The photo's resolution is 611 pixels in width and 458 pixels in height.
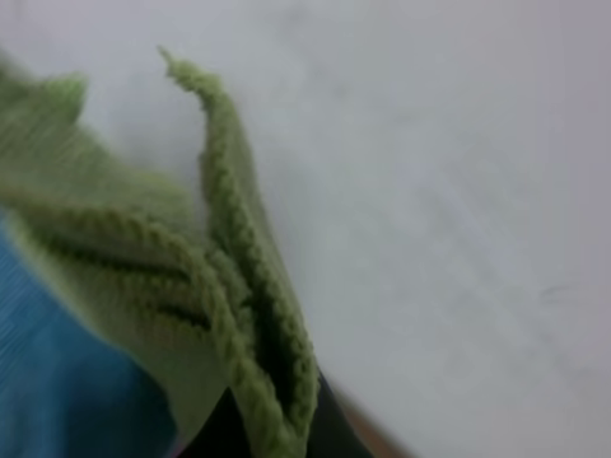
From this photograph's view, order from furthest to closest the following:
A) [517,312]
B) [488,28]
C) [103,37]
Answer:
[517,312]
[103,37]
[488,28]

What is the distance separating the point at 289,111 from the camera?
219 mm

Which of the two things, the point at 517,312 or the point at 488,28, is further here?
the point at 517,312

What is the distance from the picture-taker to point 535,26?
17.6 centimetres

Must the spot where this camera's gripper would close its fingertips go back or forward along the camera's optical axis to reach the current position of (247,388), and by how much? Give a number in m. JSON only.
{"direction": "back", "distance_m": 0.020}

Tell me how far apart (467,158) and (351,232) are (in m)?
0.08

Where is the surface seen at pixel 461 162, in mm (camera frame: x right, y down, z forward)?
(77, -33, 211)

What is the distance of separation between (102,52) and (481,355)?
0.30 metres

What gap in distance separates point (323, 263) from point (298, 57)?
12.8 centimetres

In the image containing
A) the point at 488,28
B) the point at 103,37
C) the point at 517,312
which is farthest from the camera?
the point at 517,312

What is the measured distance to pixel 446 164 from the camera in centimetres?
21.4

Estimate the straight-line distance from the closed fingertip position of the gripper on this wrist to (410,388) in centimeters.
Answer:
25.3

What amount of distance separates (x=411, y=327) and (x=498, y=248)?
8.0 centimetres

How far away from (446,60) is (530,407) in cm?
24.1

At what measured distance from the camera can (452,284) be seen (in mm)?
254

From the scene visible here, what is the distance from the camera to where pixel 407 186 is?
0.741 ft

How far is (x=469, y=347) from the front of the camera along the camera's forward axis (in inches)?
10.93

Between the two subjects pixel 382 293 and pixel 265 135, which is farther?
pixel 382 293

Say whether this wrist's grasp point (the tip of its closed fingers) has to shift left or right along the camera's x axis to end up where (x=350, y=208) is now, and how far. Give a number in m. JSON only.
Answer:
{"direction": "right", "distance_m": 0.034}

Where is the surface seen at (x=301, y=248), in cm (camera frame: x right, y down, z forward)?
(-0.4, 1.3, 27.0)

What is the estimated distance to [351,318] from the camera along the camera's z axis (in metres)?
0.29

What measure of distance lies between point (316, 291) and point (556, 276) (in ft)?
0.46

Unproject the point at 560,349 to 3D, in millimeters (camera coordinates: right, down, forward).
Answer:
(153, 73, 260)

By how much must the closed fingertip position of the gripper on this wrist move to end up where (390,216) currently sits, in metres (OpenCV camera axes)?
(0.056, -0.041, 0.145)

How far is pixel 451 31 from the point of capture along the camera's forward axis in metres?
0.18

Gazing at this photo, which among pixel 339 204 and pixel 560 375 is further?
pixel 560 375

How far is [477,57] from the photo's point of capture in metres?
0.18
